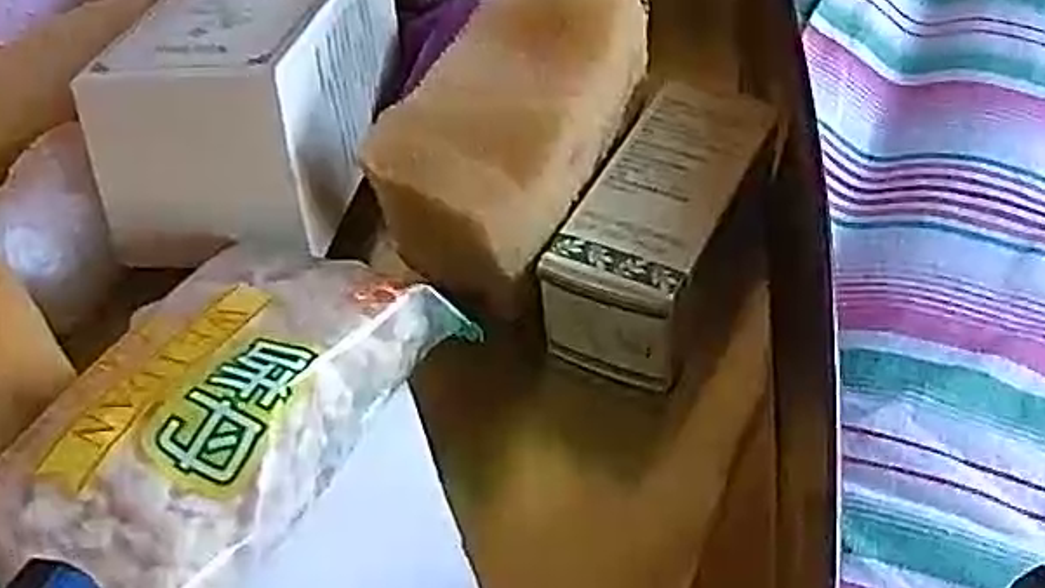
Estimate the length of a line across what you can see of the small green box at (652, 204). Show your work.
Physical size ≈ 7.4 cm
Edges: (586, 373), (698, 90)
Size in the image = √((698 − 586)² + (373 − 90)²) = 304 px
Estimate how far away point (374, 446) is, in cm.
20.1
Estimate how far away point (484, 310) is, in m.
0.231
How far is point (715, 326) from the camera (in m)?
0.252
